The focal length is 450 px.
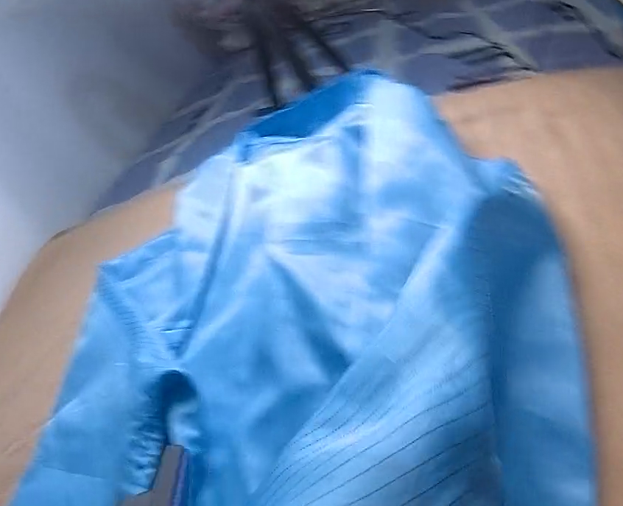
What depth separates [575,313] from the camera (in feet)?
0.560

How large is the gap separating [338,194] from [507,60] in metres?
0.286

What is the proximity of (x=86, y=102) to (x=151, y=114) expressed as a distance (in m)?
0.139

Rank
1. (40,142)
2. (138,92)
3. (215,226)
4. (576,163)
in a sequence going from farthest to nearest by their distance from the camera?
(138,92), (40,142), (215,226), (576,163)

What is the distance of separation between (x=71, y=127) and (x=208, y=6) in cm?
44.0

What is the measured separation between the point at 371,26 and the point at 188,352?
1.989ft

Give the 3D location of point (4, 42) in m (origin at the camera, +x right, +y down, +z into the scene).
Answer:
(-0.437, -0.349, 0.522)

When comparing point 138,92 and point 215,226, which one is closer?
point 215,226

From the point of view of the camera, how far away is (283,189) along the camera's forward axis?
296 millimetres

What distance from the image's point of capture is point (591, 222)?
0.201m

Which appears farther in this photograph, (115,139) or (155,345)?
(115,139)

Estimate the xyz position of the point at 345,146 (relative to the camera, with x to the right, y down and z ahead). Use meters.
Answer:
(0.024, -0.071, 0.297)

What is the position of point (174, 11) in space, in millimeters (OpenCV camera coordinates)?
(-258, -525, 836)

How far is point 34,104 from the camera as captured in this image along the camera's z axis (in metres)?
0.570

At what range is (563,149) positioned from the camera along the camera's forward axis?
0.802ft

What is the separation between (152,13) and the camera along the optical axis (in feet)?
2.576

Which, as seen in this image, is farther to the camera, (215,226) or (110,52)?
(110,52)

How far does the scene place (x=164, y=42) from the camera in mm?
808

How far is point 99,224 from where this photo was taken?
49.0 centimetres

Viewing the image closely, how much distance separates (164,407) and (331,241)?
0.124 m

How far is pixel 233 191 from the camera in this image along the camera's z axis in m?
0.332

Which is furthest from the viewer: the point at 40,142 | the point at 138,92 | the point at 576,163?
the point at 138,92

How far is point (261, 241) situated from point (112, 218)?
0.288 m
